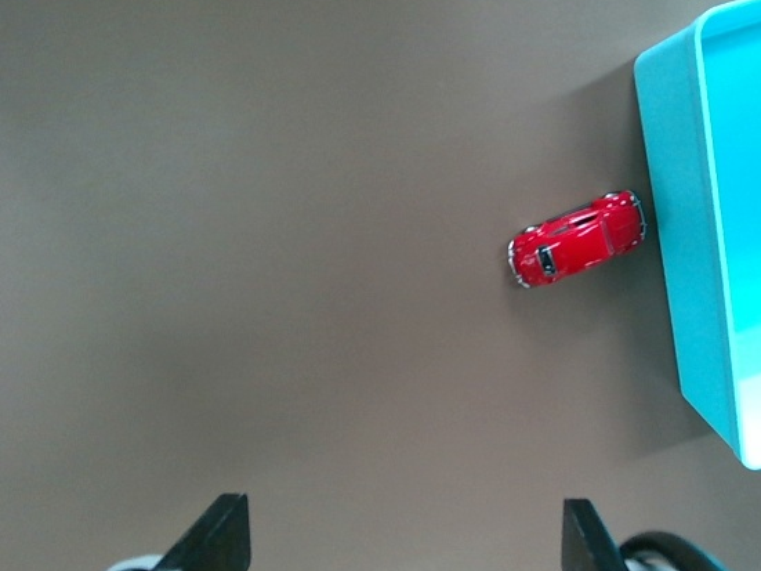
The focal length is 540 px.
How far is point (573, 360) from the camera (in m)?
0.45
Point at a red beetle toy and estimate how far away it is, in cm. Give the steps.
Location: (578, 238)
Edge pixels: (510, 267), (642, 212)
Apparent size = √((642 - 510)² + (267 - 212)²) = 143 px
True size ≈ 10.9 cm
Distance = focal length × true size / apparent size = 540 × 10.9 / 143 = 41.2 cm
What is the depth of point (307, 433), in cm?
43.9
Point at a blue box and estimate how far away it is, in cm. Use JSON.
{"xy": [674, 270], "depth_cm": 41.7}
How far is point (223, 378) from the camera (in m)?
0.42
